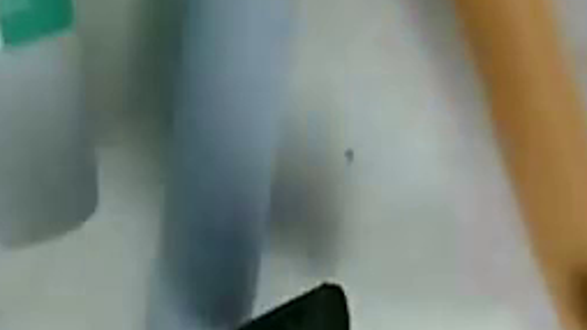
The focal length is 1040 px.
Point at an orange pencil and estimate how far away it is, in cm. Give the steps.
Pixel: (518, 35)
Edge pixels: (476, 72), (564, 45)
Size in pixels = sqrt((564 - 476)^2 + (72 - 45)^2) = 92 px
True size ≈ 1.2 cm
Depth = focal length * true size / size in pixels = 1040 * 1.2 / 92 = 13.6 cm
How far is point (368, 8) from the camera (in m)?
0.138
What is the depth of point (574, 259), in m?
0.151
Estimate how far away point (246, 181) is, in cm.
14.1
